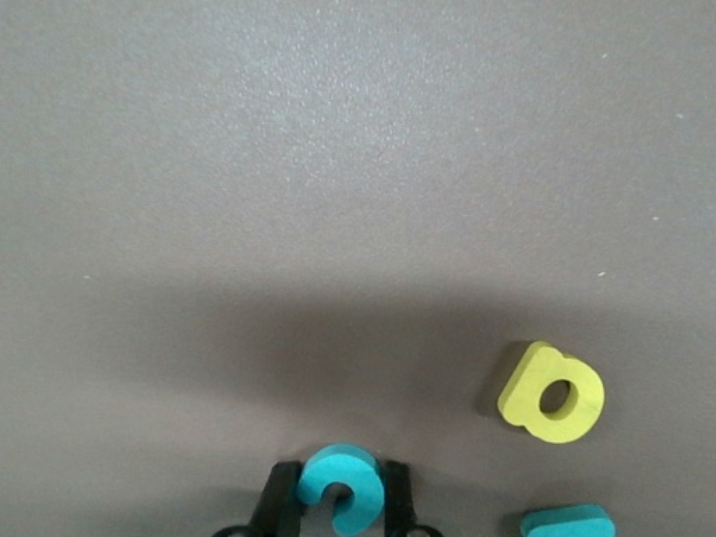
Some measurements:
distance camera the spot at pixel x=451, y=448
~6.0 inches.
How far do you reckon the spot at pixel x=635, y=440 is from the spot at pixel x=670, y=77?
~4.0 inches.
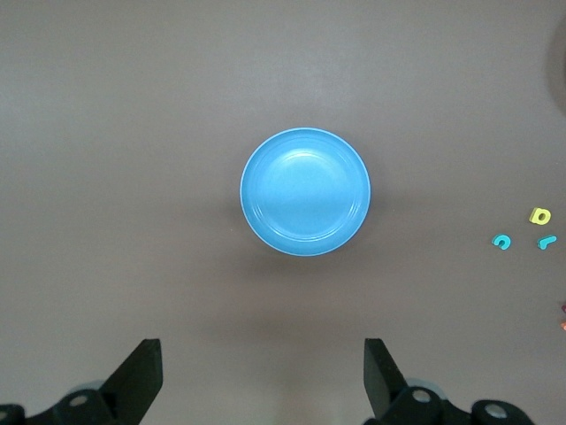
distance camera the spot at pixel x=382, y=287
~22.5 inches.
How far do you reckon the spot at pixel x=221, y=294 is from the spot at pixel x=382, y=287?
~10.7 inches.
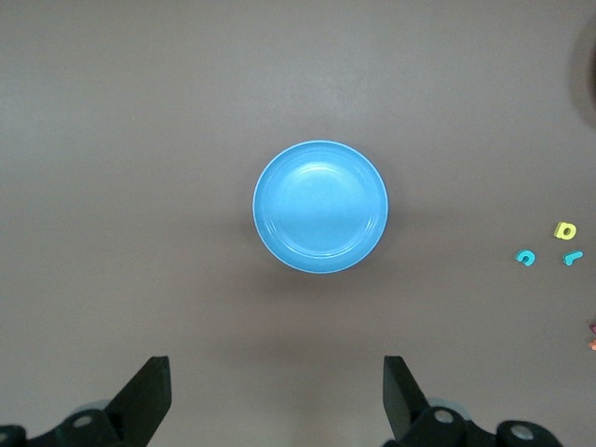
distance camera the spot at pixel x=101, y=192
~22.3 inches.
How far do you reckon the spot at pixel x=78, y=430 is from the spot at pixel x=530, y=23?
~24.5 inches.
